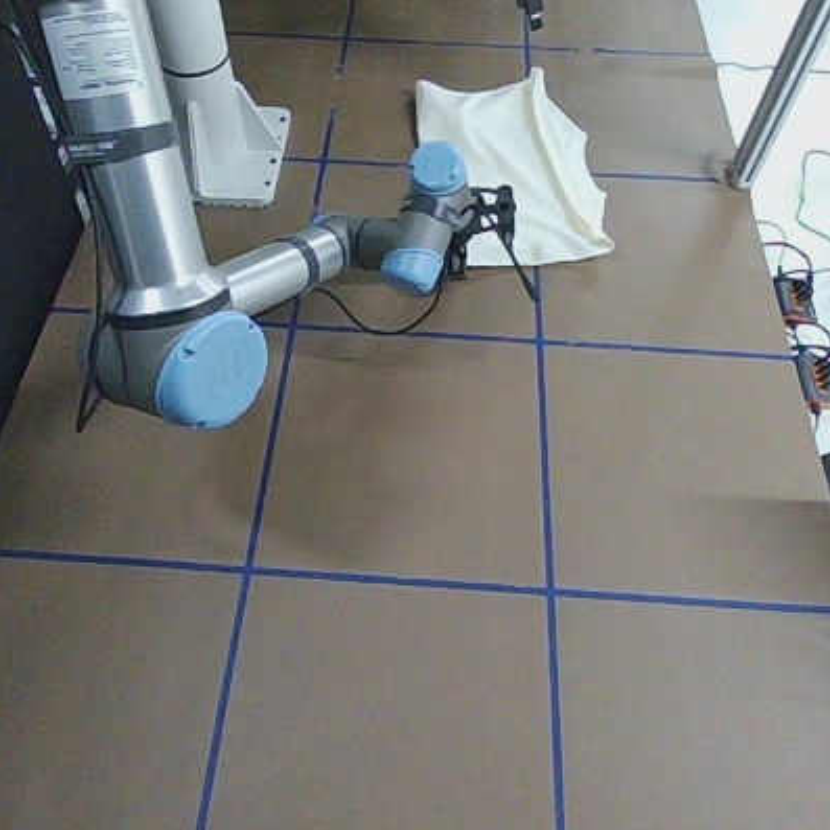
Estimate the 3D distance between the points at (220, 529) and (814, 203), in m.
1.319
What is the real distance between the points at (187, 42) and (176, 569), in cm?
80.2
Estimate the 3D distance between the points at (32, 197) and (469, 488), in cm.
85.2
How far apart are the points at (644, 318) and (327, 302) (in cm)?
52.2
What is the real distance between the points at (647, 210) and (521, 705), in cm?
89.0
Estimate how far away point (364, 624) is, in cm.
97.9
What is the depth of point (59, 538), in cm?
104.4
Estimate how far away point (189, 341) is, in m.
0.684
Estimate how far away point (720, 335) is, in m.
1.245
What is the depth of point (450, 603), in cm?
99.7
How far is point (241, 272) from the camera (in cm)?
93.7
